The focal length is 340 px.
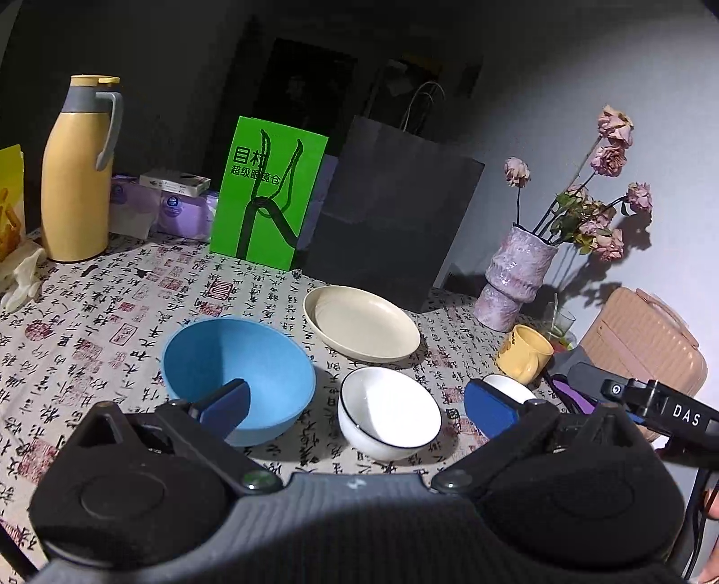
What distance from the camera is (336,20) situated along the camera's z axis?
10.177ft

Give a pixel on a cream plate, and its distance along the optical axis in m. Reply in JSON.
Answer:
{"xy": [361, 324], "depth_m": 0.585}

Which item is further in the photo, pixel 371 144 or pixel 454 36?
pixel 454 36

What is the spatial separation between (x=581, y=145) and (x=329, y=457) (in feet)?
4.363

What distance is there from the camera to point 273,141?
55.1 centimetres

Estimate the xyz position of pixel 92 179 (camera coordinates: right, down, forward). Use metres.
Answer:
(-0.430, -0.194, 0.393)

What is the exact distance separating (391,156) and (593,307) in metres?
0.747

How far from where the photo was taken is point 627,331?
1.861 feet

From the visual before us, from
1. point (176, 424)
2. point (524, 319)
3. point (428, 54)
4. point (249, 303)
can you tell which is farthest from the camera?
point (428, 54)

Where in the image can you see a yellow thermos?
(78, 170)

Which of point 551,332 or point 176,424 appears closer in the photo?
point 176,424

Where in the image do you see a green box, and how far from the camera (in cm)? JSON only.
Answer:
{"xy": [269, 192], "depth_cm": 59.5}

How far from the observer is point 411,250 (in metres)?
0.642

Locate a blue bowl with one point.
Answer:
(237, 373)

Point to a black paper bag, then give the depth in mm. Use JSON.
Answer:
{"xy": [391, 215], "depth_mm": 619}

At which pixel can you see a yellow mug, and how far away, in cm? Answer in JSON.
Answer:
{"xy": [525, 353], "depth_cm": 55.7}

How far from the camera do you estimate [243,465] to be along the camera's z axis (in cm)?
6.3

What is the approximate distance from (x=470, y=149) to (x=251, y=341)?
200.1 cm

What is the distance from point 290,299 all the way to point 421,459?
0.347 metres

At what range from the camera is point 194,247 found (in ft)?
2.047

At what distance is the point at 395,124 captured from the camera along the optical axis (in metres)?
2.907

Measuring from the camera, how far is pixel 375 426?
1.278ft

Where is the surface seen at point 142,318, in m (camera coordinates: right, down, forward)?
(-0.297, 0.027, 0.396)
